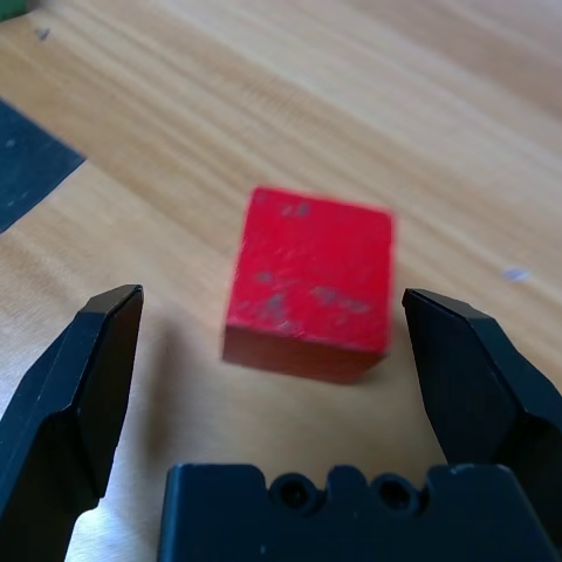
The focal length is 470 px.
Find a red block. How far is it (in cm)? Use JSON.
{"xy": [307, 315], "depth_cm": 10.7}
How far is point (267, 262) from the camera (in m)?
0.113
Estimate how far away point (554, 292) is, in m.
0.152
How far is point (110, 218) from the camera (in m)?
0.158
